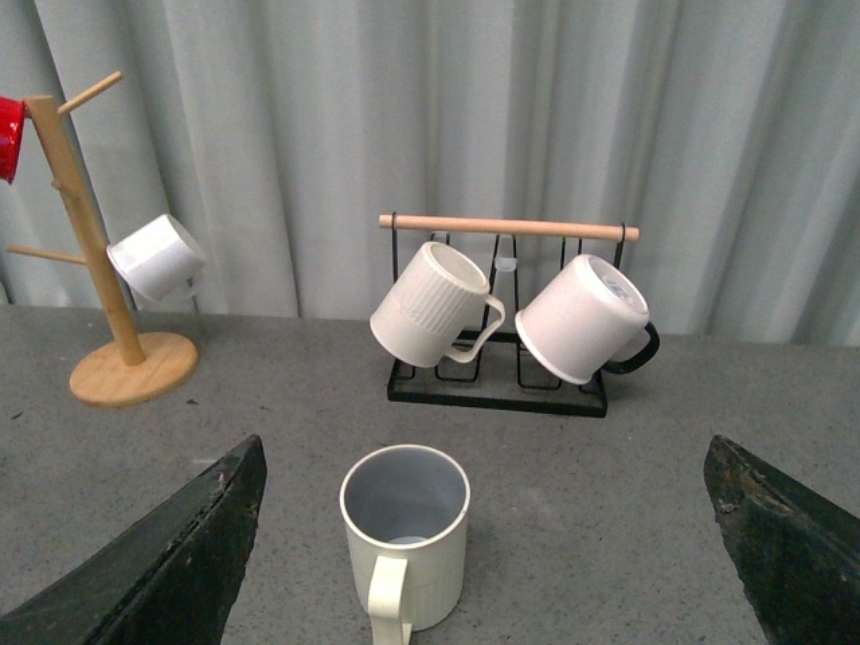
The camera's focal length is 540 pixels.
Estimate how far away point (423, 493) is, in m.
0.387
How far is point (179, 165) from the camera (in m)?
0.628
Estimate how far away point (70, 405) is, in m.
0.555
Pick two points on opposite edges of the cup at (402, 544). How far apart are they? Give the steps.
Actual span: about 7.1 cm
Edges: (348, 544), (465, 544)
Span in pixels = 465 - 348 = 117 px
